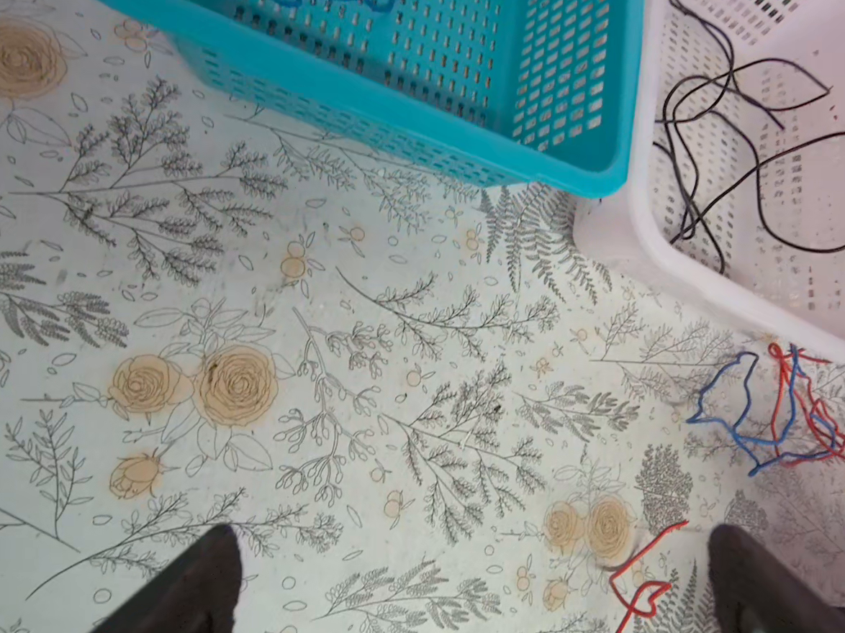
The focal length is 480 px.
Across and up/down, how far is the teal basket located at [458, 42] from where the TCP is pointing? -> Left: 10 millimetres and up: 72 millimetres.
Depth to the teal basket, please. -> 350 millimetres.
